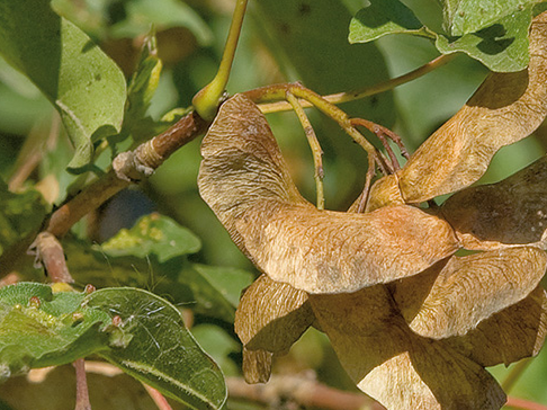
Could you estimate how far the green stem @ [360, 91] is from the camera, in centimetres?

18.4 centimetres

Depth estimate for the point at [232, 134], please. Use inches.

6.5 inches

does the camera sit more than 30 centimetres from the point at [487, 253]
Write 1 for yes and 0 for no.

0

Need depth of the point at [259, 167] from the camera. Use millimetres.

165 millimetres

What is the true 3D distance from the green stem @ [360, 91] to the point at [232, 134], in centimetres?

2.4 centimetres

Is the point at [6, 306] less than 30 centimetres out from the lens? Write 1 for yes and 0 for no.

1

